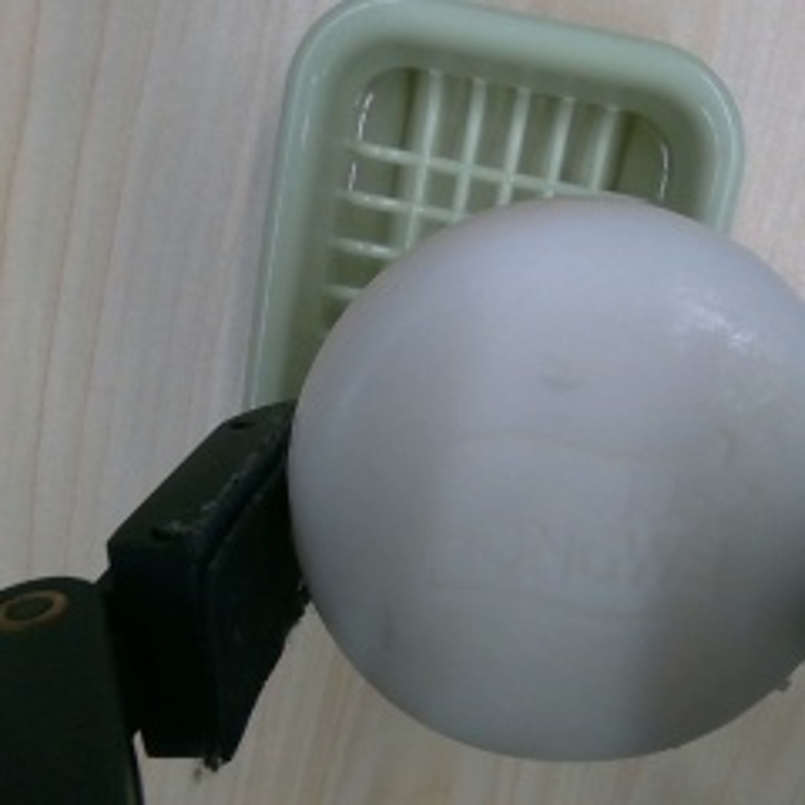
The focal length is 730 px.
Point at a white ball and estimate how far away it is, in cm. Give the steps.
Location: (578, 454)
Edges: (576, 202), (576, 759)
Size in the image = 759 - 202 = 557 px
Physical size ≈ 5.9 cm
Distance = focal length × physical size / size in the image = 730 × 5.9 / 557 = 7.7 cm
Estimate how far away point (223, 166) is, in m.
0.166
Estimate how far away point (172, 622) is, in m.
0.066
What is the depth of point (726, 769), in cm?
19.4
